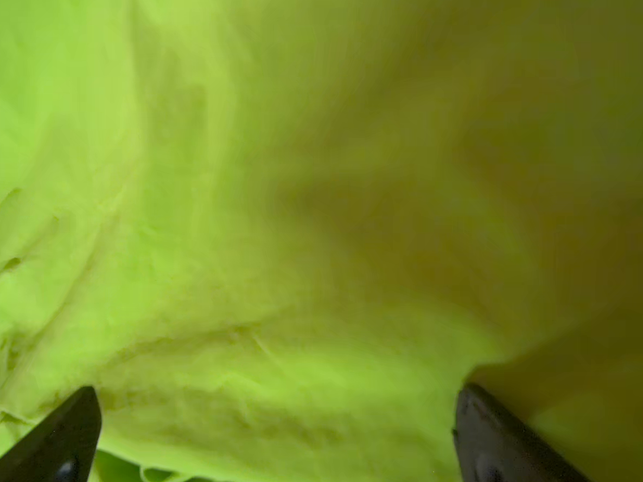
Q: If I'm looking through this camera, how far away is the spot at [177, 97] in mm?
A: 133 millimetres
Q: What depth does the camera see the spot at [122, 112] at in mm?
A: 144 millimetres
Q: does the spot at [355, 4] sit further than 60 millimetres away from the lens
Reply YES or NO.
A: YES
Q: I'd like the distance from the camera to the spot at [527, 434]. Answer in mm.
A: 86 millimetres
